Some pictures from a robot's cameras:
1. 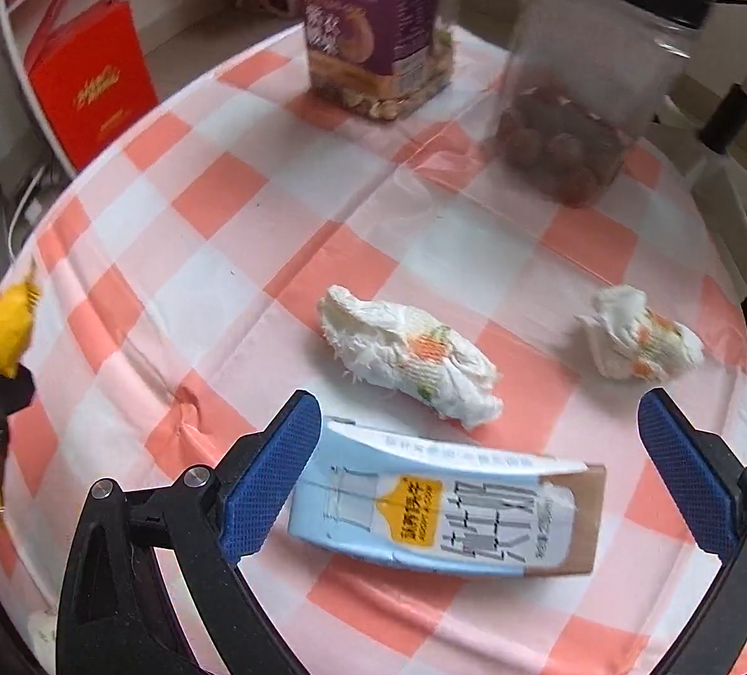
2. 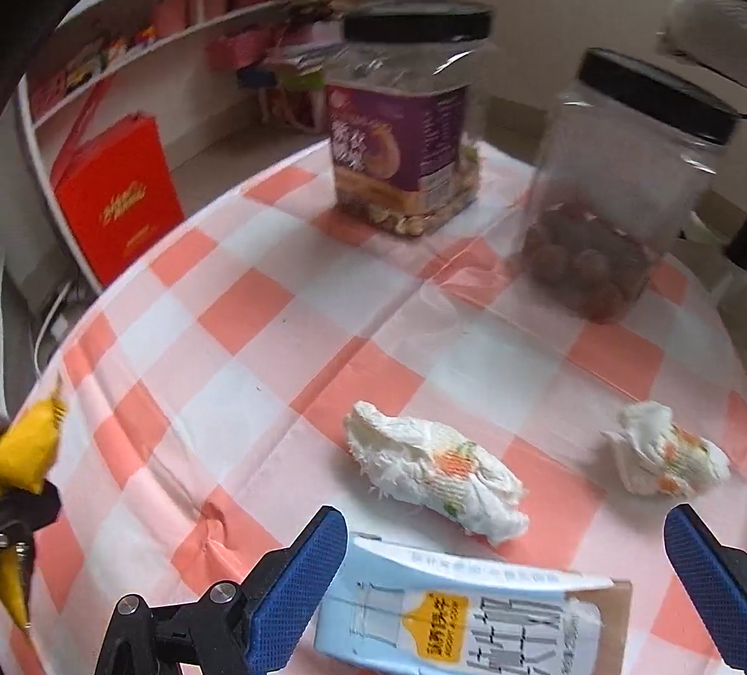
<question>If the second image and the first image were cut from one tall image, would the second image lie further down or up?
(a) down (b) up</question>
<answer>b</answer>
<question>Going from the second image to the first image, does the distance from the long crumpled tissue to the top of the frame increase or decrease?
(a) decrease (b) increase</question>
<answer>a</answer>
